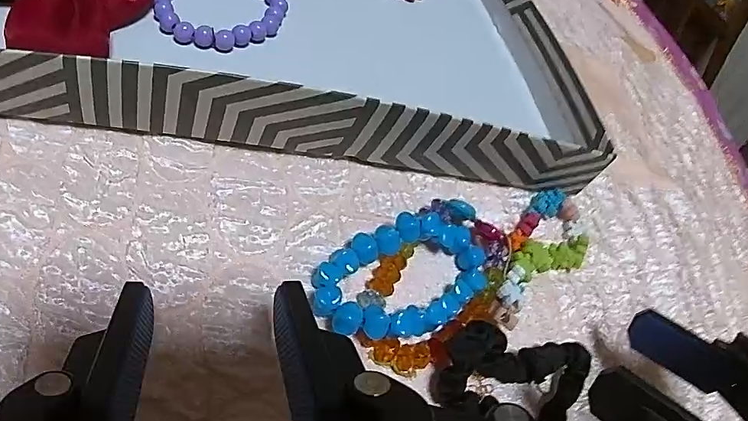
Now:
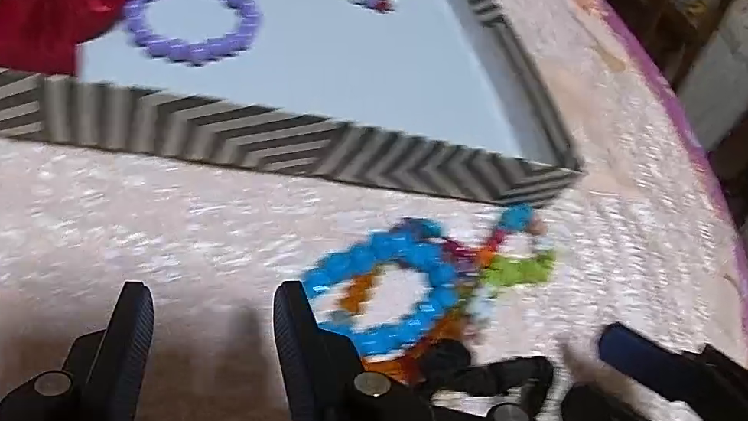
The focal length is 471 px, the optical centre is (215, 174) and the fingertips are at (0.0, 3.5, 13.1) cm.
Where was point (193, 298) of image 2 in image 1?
[217, 276]
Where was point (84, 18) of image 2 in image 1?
[112, 7]
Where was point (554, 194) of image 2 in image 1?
[585, 179]
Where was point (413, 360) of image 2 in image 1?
[440, 344]
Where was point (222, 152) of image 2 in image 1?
[250, 133]
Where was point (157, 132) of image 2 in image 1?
[185, 112]
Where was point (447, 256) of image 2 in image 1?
[478, 239]
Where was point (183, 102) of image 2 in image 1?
[209, 80]
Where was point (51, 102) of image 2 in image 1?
[79, 83]
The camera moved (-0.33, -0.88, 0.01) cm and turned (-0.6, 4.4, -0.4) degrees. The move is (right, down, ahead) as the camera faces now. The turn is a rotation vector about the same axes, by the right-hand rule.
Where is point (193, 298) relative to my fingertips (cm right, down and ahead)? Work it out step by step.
In image 1: (217, 276)
Lens distortion: small
With the camera's turn undone = (217, 276) rotated by (0.6, -4.4, 0.4) degrees = (180, 271)
Shift in y = 271 - 298 = -27 px
Pixels from centre = 271 - 174 = 97 px
Depth = (focal length × move down - pixels from centre × move ahead) / shift = (471 × (-0.88) - 97 × 0.01) / (-27) = (-414.48 - 0.97) / (-27) = -415.45 / (-27) = 15.4 cm
Right of the camera = (x - centre x) × depth / focal length = (193 - 215) × 15.4 / 471 = -0.7 cm
Down from the camera = (y - centre y) × depth / focal length = (298 - 174) × 15.4 / 471 = 4.1 cm
Offset = (right, down, depth) - fingertips = (-0.7, 4.1, 15.4) - (0.0, 3.5, 13.1) = (-0.7, 0.6, 2.3) cm
Is that point where the fingertips would close? no
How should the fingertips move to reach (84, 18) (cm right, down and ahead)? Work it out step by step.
In image 1: (112, 7)
Lens distortion: small
With the camera's turn undone = (112, 7) rotated by (0.6, -4.4, 0.4) degrees = (74, -3)
Shift in y = -3 - 18 = -21 px
Pixels from centre = -3 - 174 = -177 px
Depth = (focal length × move down - pixels from centre × move ahead) / shift = (471 × (-0.88) - (-177) × 0.01) / (-21) = (-414.48 - (-1.77)) / (-21) = -412.71 / (-21) = 19.7 cm
Right of the camera ≈ -5.8 cm
Down from the camera ≈ -6.9 cm
Offset = (right, down, depth) - fingertips = (-5.8, -6.9, 19.7) - (0.0, 3.5, 13.1) = (-5.8, -10.4, 6.6) cm
Is that point where the fingertips would close? no
